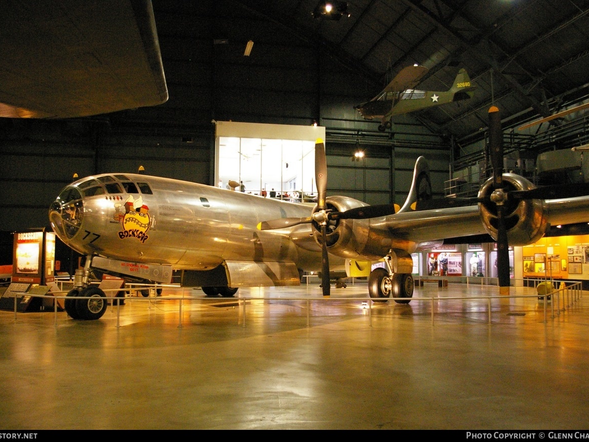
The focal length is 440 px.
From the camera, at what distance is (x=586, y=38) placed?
73.0 ft

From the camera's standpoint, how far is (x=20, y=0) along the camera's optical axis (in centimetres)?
251

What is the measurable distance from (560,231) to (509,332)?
20892 mm

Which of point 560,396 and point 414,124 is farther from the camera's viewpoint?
point 414,124

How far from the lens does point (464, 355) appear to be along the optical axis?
7301mm

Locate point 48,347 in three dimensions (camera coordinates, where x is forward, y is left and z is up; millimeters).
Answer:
(7829, 4418, -2272)

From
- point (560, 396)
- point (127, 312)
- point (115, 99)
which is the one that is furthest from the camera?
point (127, 312)

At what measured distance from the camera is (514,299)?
19.6 metres

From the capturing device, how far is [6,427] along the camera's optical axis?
387cm

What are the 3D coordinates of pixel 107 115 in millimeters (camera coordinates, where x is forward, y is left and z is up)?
(31179, 13381, 7541)

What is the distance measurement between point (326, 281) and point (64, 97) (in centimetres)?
1011

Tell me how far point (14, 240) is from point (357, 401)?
15466 millimetres

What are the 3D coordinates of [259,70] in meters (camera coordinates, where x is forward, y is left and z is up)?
(35.16, 2.85, 12.14)

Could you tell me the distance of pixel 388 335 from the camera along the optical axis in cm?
952

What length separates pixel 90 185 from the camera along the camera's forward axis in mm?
11563

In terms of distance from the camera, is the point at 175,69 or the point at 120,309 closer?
the point at 120,309

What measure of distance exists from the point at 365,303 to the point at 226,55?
25283 mm

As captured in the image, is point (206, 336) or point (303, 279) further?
point (303, 279)

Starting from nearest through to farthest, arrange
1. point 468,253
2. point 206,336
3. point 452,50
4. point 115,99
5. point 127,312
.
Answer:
point 115,99
point 206,336
point 127,312
point 452,50
point 468,253

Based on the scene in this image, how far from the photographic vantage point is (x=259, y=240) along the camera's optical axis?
1496cm

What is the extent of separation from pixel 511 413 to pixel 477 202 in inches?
363

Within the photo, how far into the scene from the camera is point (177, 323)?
11.4 metres

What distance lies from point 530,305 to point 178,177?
25232 mm
